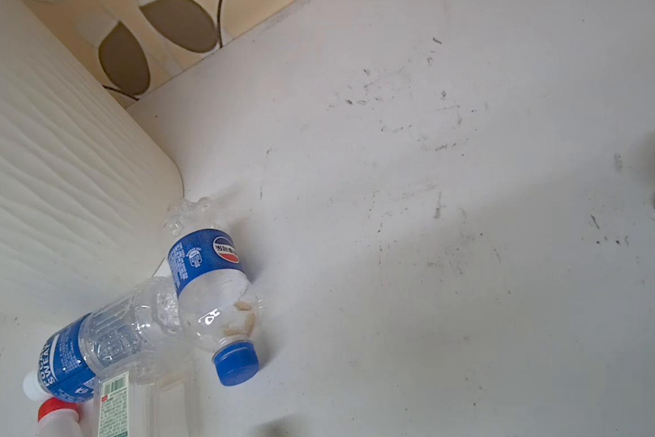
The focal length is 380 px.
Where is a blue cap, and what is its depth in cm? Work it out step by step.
Location: (236, 361)
Edges: (216, 370), (257, 356)
Size in pixels = sqrt((257 - 216)^2 + (370 - 356)^2) = 43 px
Physical size: about 3.0 cm
Depth = focal length * physical size / size in pixels = 380 * 3.0 / 43 = 26.5 cm
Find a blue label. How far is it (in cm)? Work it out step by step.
Location: (205, 253)
Edges: (171, 269), (233, 245)
Size in pixels = sqrt((233 - 171)^2 + (269 - 245)^2) = 66 px
Physical size: about 5.3 cm
Depth = focal length * physical size / size in pixels = 380 * 5.3 / 66 = 30.5 cm
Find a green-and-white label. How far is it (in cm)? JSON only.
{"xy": [115, 387], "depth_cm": 28.1}
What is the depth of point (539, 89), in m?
0.30
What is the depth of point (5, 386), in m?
0.43
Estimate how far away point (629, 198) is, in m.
0.24
